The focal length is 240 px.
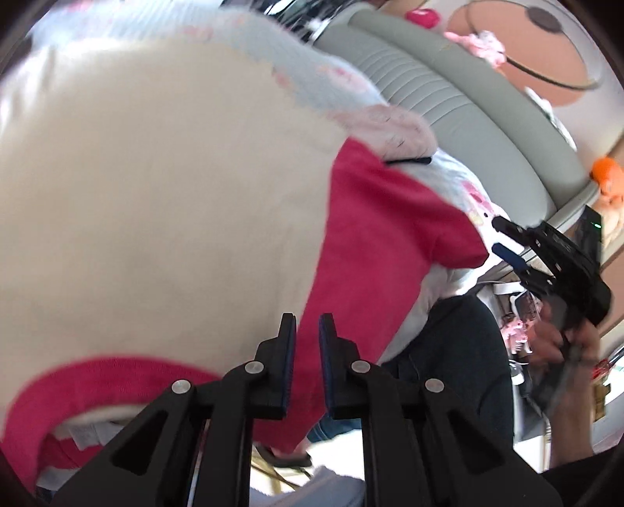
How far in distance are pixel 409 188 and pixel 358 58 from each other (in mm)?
1044

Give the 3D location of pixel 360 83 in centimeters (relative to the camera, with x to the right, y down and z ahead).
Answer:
(17.2, -54.7, 60.1)

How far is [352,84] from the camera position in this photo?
1.868ft

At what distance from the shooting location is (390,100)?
0.730m

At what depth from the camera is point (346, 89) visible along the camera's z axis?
0.528 metres

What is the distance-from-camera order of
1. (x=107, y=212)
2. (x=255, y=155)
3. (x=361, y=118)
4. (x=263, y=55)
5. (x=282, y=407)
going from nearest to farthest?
1. (x=282, y=407)
2. (x=107, y=212)
3. (x=255, y=155)
4. (x=361, y=118)
5. (x=263, y=55)

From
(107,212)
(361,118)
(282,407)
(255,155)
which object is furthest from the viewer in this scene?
(361,118)

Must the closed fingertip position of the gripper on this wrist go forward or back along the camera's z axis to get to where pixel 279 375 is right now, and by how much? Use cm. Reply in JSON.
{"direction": "back", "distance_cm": 5.4}

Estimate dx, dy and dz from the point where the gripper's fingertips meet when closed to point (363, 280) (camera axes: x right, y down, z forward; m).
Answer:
(0.042, -0.018, 0.040)

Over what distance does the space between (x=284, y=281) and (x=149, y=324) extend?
0.268ft

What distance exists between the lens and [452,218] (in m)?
0.231

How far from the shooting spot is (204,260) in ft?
0.410

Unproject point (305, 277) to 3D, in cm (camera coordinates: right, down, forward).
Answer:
(-0.1, 1.3, 15.3)

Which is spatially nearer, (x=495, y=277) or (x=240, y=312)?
(x=240, y=312)

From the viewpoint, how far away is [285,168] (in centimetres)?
20.1

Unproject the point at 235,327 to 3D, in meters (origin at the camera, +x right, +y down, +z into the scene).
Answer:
(-0.037, 0.036, 0.118)

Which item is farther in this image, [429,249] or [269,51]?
[269,51]

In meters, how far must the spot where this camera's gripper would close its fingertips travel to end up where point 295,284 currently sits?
0.025

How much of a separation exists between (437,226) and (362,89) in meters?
0.578

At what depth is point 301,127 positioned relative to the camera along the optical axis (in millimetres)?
264

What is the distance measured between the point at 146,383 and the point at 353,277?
144 mm

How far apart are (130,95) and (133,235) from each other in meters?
0.190

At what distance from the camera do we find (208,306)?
115mm

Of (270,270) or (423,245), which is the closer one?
(270,270)

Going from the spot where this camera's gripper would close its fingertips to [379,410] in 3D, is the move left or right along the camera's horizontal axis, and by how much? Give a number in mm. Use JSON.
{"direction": "right", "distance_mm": 21}

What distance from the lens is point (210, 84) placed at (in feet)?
0.817

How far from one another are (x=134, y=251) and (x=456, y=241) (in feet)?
0.924
